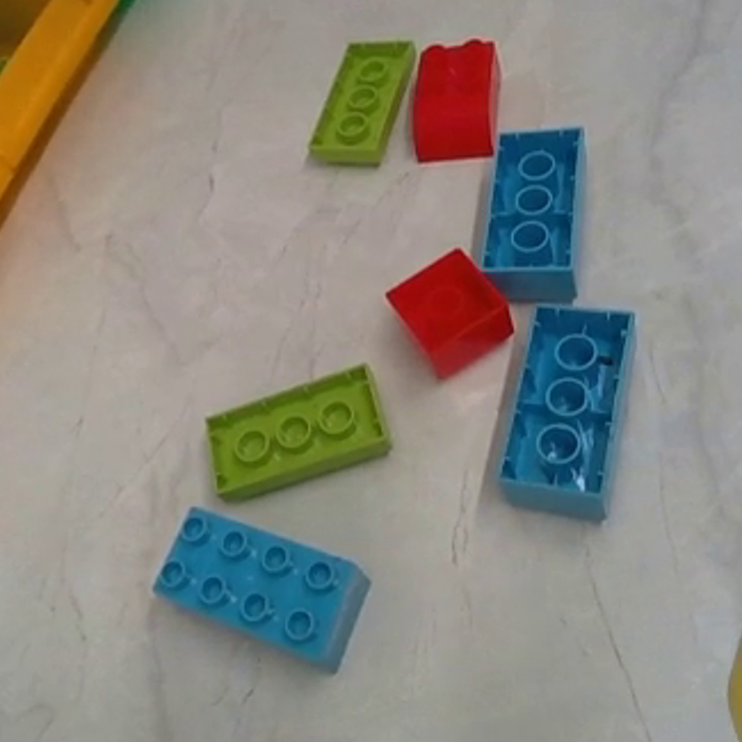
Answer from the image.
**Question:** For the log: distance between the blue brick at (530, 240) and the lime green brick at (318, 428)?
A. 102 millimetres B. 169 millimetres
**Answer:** A

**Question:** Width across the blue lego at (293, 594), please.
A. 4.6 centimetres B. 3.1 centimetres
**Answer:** B

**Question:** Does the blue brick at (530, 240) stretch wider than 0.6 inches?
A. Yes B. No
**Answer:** A

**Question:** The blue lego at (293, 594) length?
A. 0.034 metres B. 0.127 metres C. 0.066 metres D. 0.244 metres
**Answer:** C

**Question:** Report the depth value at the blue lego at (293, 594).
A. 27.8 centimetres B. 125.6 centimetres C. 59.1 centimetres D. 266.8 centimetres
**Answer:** A

